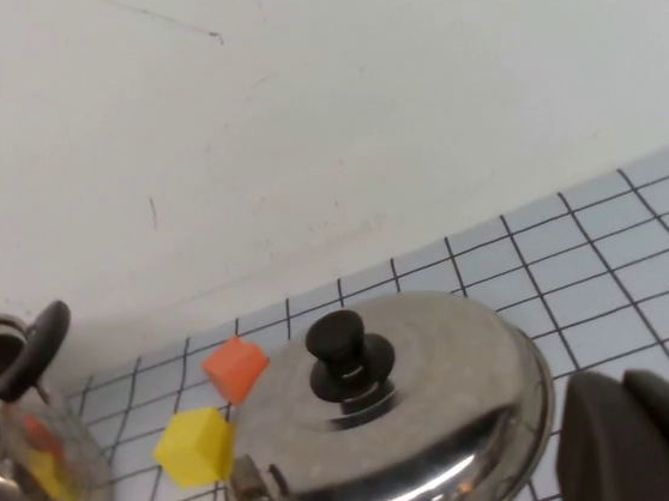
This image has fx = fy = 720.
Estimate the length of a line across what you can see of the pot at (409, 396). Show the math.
Real span ≈ 19.4 cm
Edge pixels: (248, 396), (553, 396)
Span in pixels = 553 - 248 = 305 px
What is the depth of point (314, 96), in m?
0.55
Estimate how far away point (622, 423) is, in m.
0.10
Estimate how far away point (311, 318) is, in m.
0.60
